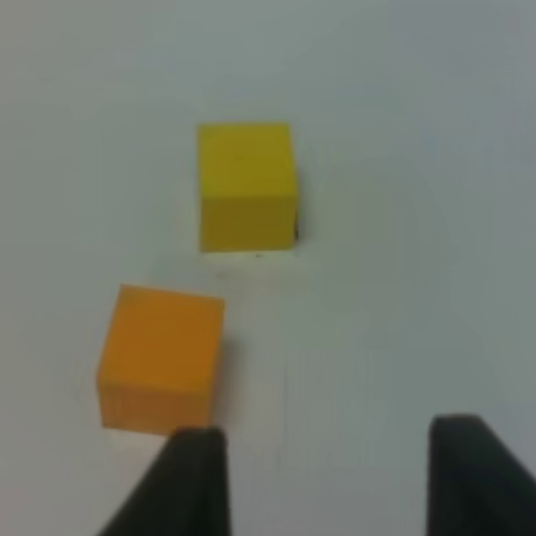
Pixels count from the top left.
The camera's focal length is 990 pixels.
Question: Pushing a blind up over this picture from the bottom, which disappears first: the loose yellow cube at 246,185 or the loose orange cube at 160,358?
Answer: the loose orange cube

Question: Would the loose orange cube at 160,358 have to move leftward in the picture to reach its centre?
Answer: no

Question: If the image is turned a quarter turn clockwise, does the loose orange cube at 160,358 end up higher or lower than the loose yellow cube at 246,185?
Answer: higher

